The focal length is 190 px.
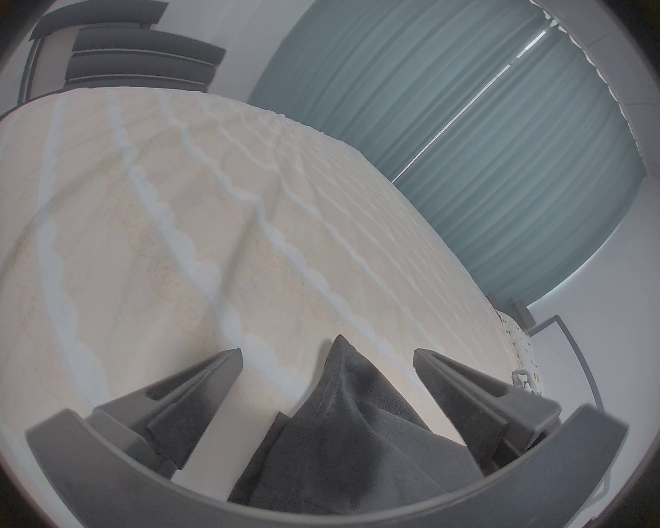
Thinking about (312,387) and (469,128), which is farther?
(469,128)

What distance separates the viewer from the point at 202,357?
73 millimetres

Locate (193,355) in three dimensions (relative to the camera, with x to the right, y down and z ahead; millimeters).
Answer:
(-64, 43, 70)

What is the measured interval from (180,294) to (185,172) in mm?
120

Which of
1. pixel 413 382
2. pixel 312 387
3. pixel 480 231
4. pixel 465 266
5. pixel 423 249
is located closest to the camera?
pixel 312 387

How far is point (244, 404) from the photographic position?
0.073 metres

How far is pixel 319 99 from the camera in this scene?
125.9 cm

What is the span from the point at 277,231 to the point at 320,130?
5.434 feet

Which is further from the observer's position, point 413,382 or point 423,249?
point 423,249

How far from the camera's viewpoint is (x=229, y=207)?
0.139 metres

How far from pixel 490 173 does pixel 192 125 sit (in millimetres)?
1639

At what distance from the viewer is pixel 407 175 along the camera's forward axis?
4.190 ft

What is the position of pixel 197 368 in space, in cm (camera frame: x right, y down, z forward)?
(-5.7, 4.5, 6.3)

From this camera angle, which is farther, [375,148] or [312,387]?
[375,148]

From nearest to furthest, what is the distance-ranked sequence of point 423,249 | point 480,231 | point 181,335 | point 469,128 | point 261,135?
1. point 181,335
2. point 261,135
3. point 423,249
4. point 469,128
5. point 480,231

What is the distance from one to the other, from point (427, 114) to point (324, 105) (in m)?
0.828

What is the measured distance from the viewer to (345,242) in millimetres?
224

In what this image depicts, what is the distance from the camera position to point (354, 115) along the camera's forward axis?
122.4 centimetres

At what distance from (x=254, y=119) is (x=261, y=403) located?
470 millimetres

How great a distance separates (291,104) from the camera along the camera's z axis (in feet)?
4.489

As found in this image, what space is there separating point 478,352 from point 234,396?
18.52 inches

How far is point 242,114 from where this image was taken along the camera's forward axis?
0.941 feet

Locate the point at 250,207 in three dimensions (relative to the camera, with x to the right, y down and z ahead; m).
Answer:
(-0.068, -0.049, 0.150)
